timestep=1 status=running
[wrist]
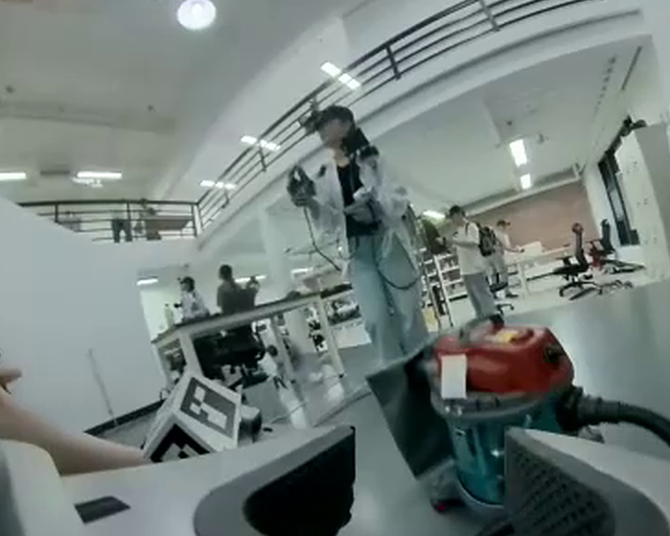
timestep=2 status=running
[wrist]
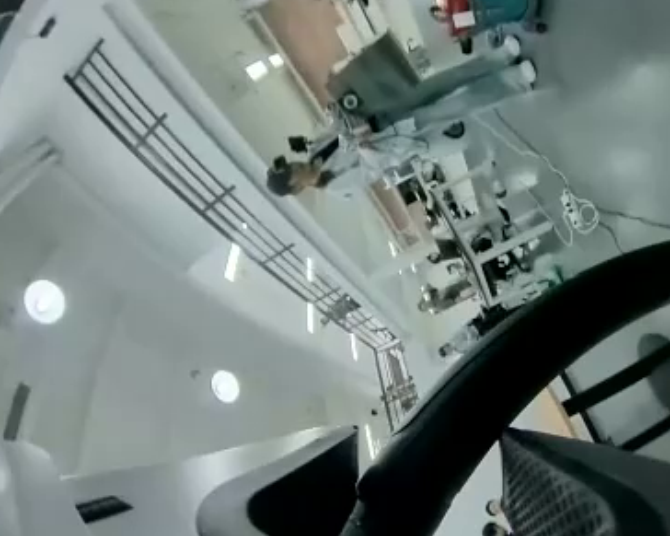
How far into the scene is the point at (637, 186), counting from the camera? 0.72 m
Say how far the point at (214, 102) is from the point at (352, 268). 3.27 m
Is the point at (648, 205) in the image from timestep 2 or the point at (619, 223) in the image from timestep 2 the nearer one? the point at (648, 205) in the image from timestep 2
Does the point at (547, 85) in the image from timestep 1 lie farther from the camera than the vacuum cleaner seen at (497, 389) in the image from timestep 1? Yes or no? yes
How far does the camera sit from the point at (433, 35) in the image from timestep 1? 2.85 m
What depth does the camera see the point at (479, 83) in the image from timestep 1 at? 2.38 m
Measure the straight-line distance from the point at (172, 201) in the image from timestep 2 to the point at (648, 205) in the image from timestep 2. 5.20 m
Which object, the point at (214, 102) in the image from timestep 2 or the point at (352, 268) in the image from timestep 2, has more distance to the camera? the point at (352, 268) in the image from timestep 2
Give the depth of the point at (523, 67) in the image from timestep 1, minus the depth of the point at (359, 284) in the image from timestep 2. -3.27 m
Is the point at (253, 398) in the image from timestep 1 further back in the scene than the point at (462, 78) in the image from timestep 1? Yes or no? no
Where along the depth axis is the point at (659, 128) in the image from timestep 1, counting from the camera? 1.47 m
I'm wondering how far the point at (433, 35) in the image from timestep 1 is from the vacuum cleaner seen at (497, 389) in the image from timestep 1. 4.07 m
